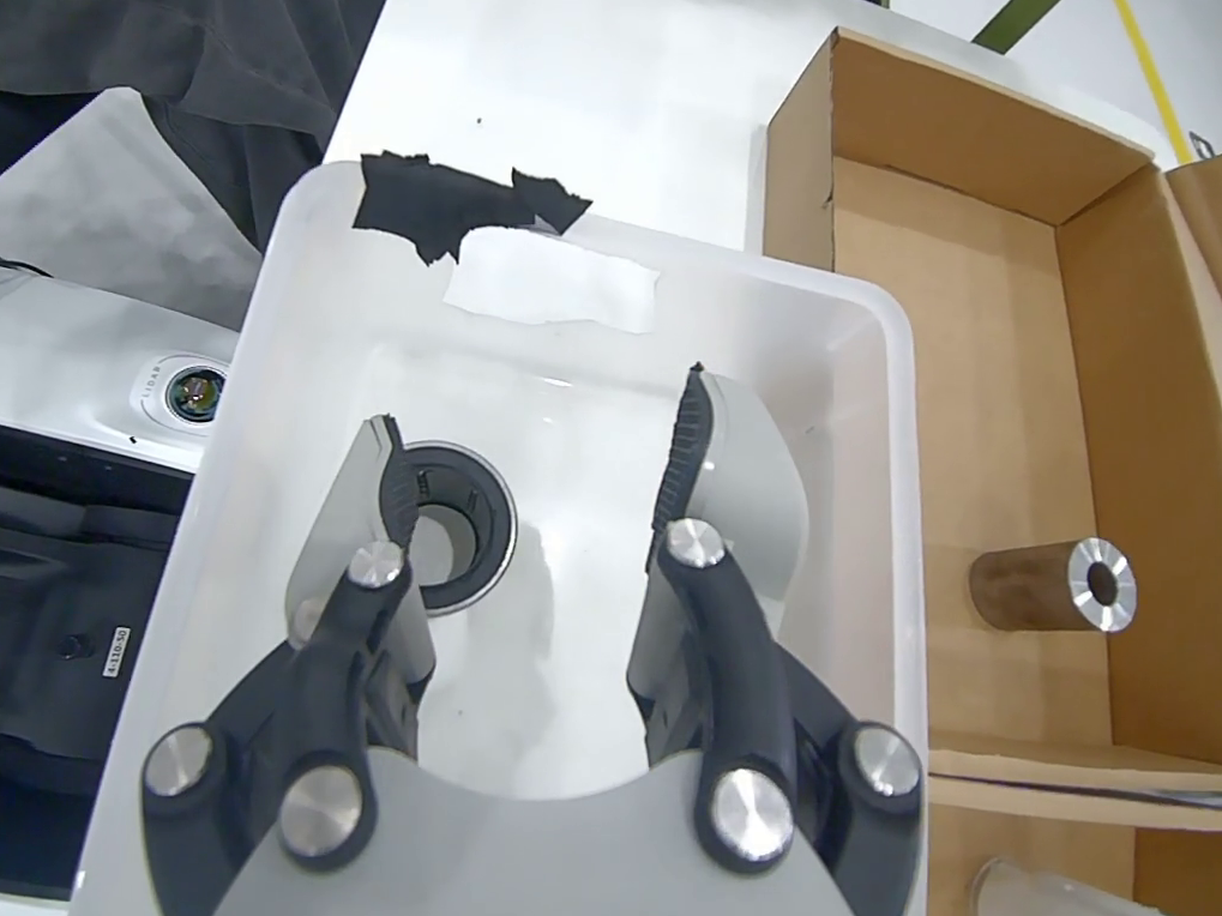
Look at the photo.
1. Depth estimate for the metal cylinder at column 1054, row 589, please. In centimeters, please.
23.1 cm
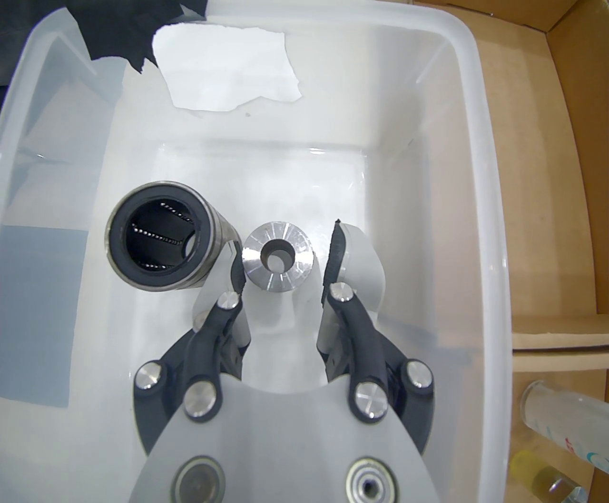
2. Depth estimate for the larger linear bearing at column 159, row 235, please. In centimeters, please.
12.5 cm
